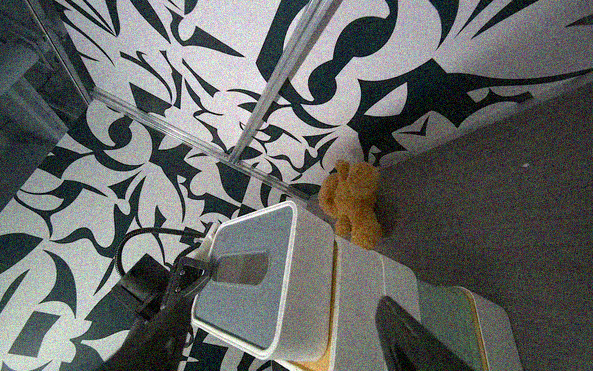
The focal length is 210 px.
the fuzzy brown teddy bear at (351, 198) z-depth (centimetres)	59.0
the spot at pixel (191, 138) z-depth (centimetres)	85.5
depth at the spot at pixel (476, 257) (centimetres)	36.5
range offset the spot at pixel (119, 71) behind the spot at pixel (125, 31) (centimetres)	13.1
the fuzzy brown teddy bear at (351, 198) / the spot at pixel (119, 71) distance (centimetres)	79.2
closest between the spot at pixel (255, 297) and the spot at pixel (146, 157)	spot at pixel (255, 297)
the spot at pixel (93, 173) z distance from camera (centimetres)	70.4
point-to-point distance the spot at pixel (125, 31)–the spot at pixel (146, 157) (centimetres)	39.7
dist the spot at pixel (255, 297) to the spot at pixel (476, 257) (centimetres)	40.1
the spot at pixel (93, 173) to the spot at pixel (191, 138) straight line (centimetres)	33.5
